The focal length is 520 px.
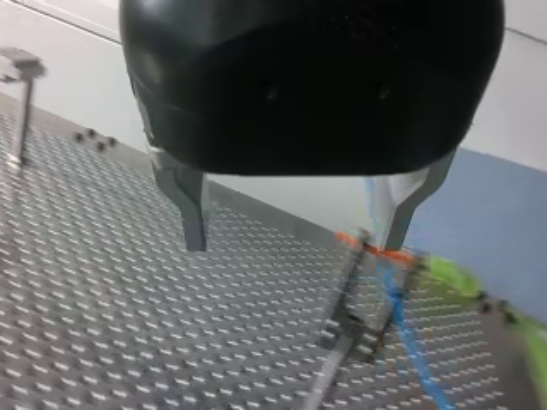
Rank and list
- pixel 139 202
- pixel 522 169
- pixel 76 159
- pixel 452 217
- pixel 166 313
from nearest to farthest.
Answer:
pixel 166 313 < pixel 139 202 < pixel 76 159 < pixel 452 217 < pixel 522 169

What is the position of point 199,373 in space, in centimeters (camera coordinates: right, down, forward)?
(-5.2, 11.7, 35.6)

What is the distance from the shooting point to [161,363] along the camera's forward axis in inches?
13.89

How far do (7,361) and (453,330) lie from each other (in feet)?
1.371

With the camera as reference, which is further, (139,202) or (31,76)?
(139,202)

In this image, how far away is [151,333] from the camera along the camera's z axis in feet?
1.231

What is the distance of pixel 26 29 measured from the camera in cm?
114.2

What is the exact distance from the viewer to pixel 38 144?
0.594 m

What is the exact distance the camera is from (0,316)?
1.114 ft

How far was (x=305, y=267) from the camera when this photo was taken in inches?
21.69

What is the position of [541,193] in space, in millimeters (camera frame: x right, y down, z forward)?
(492, -20, 983)

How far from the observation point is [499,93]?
1.196 m

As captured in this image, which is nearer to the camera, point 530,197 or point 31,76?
point 31,76

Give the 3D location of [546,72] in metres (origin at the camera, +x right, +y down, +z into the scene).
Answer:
(0.589, -0.286, 1.162)

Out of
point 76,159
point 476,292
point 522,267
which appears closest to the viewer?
point 76,159

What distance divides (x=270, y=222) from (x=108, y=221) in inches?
7.94

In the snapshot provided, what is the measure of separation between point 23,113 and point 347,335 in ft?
1.394

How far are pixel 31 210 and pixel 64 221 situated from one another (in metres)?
0.030

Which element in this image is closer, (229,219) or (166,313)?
(166,313)

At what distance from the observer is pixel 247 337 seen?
0.412 metres

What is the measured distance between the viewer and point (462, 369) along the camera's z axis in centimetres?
47.8

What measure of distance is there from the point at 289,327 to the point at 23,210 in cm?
26.0

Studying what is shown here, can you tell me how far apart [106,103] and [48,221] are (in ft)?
2.507
